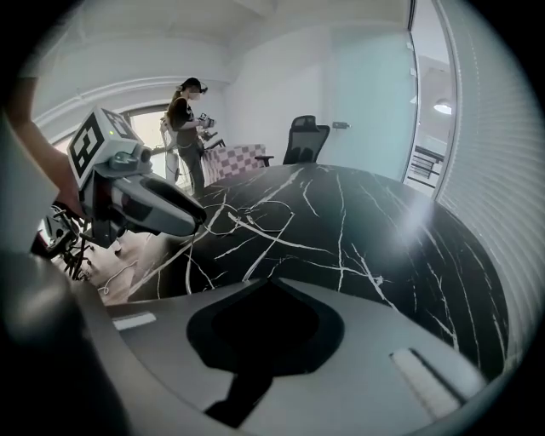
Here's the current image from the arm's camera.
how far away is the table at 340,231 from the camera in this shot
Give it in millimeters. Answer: Depth: 178 millimeters.
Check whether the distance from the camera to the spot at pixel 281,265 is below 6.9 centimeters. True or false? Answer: False.
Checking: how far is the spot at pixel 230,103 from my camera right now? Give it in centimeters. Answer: Looks like 204 centimeters.
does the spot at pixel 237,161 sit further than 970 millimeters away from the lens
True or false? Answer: True.
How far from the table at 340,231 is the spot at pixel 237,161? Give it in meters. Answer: ~1.38 meters
